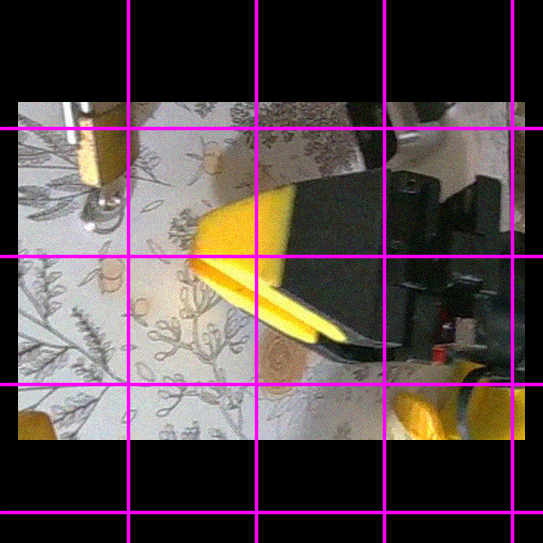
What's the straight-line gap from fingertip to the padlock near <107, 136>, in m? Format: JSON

{"result_m": 0.138}

